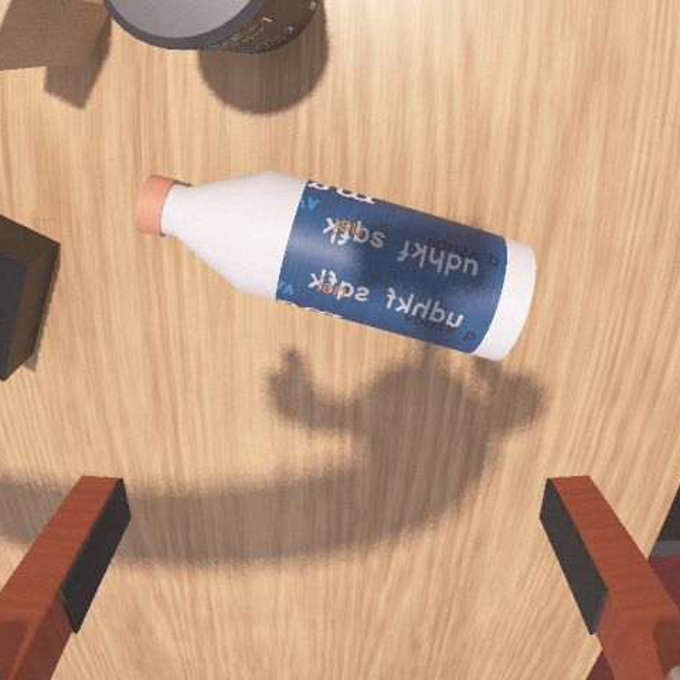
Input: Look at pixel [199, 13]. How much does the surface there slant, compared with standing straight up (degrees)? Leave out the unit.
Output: 90
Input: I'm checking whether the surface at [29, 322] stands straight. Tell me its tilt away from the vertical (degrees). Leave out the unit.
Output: 0
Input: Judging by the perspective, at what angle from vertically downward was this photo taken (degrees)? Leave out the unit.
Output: 26
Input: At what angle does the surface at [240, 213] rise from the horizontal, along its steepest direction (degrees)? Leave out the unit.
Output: 38
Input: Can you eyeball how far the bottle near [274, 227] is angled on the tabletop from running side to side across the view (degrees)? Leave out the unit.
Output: 15
